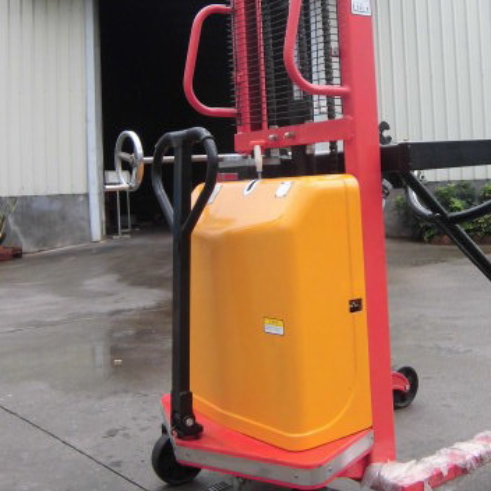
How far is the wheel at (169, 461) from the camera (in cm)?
213.6
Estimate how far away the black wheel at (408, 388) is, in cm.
274.3
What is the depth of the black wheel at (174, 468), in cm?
213.6
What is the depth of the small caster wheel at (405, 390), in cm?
274.3
